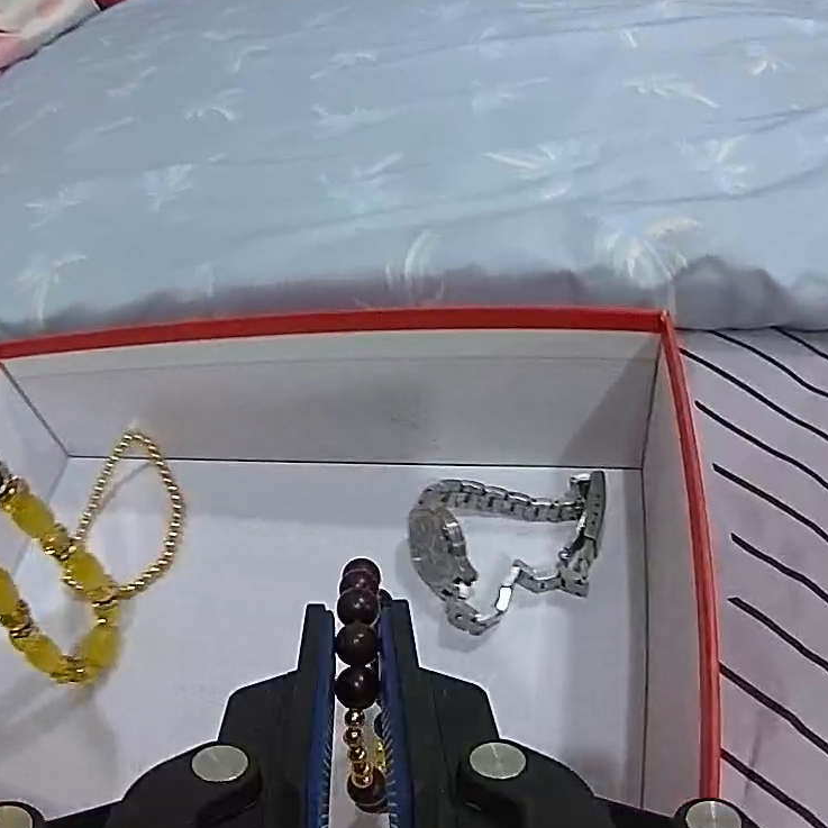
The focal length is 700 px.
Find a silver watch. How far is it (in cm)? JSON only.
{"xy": [439, 545], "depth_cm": 19.3}
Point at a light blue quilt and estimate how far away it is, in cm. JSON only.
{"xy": [645, 89], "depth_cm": 30.5}
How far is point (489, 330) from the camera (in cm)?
18.2
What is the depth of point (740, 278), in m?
0.216
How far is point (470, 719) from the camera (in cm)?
8.4
